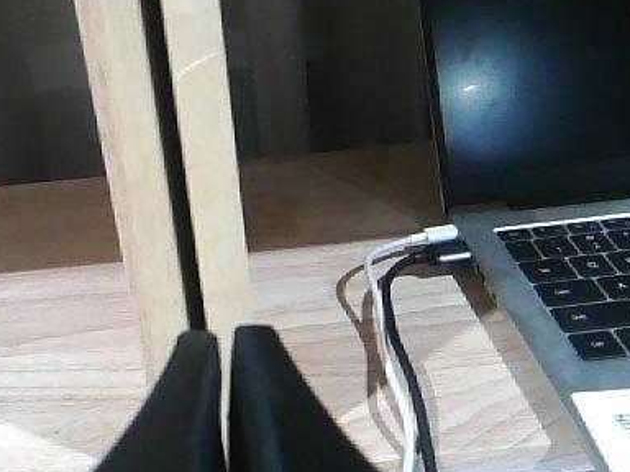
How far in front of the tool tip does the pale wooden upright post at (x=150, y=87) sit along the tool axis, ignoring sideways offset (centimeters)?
Close to 12.5 centimeters.
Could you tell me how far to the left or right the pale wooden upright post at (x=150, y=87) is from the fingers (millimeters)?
Approximately 20 millimeters left.
